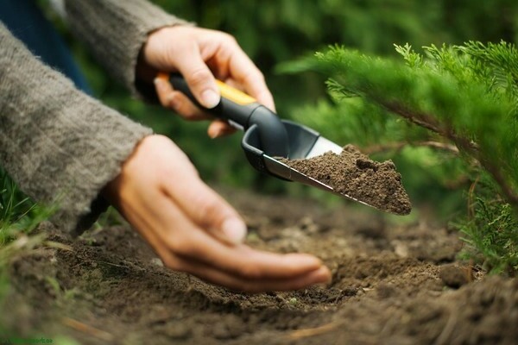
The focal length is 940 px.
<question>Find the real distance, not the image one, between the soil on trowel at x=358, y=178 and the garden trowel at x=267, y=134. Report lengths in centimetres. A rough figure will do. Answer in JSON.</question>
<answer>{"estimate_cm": 13}</answer>
